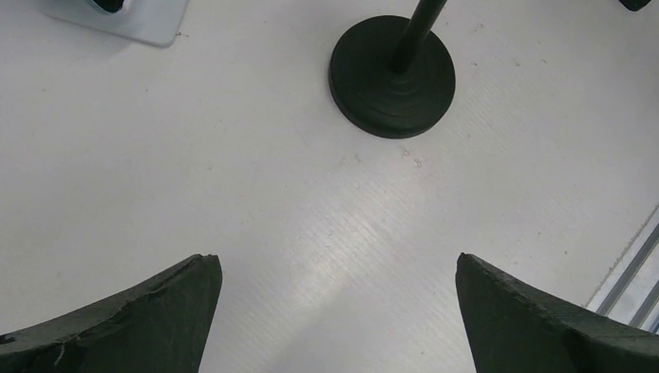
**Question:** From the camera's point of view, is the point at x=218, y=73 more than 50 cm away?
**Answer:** no

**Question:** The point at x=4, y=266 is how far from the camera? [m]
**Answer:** It's roughly 0.295 m from the lens.

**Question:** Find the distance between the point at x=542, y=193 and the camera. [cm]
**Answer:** The camera is 35.9 cm from the point at x=542, y=193.

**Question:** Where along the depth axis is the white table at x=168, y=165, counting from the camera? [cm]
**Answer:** I'd say 32.7 cm.

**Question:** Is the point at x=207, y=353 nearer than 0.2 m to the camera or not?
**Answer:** no

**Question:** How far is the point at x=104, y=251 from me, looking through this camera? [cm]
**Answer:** 30.6 cm, roughly.

